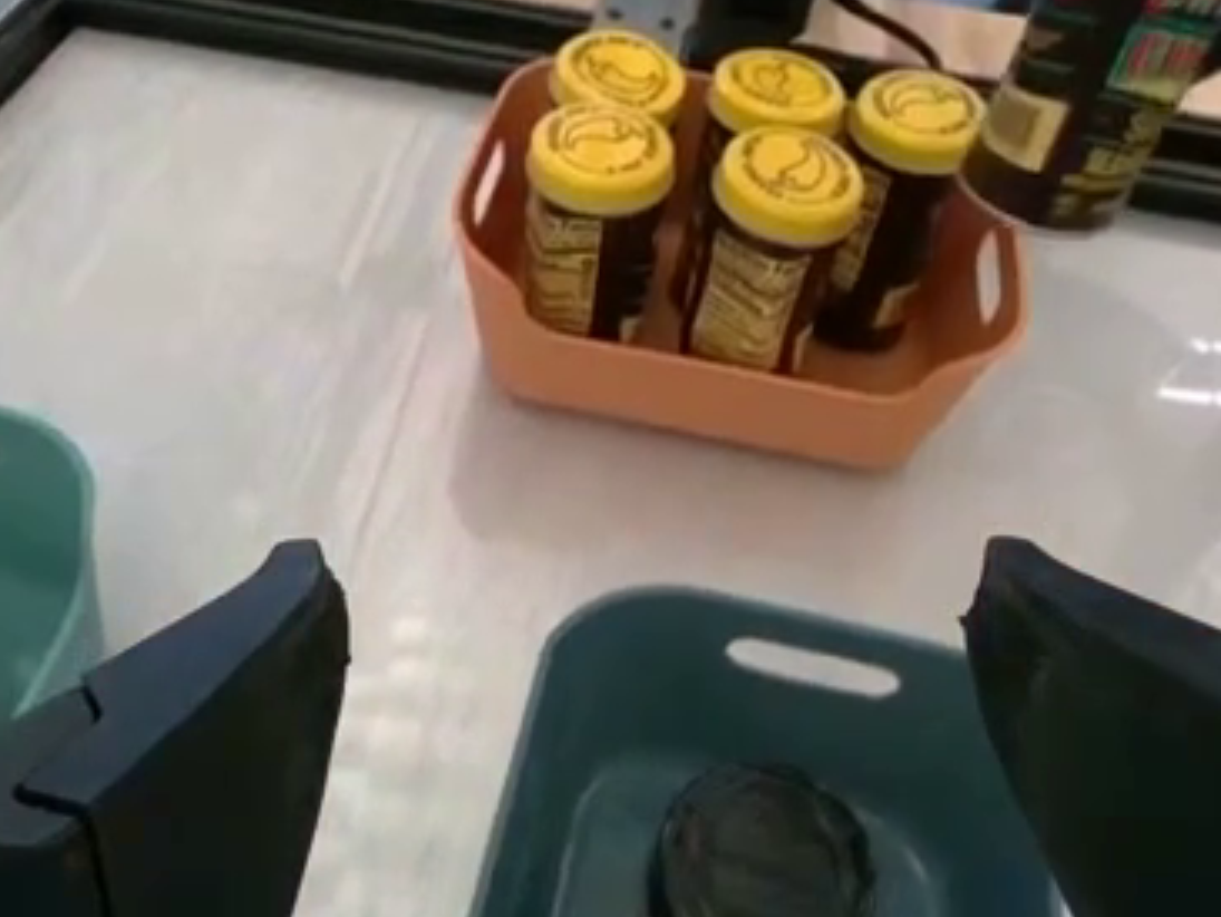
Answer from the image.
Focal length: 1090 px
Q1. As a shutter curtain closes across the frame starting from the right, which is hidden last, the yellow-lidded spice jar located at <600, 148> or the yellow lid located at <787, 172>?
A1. the yellow-lidded spice jar

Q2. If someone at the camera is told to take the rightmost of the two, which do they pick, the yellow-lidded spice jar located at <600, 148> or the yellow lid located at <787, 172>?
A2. the yellow lid

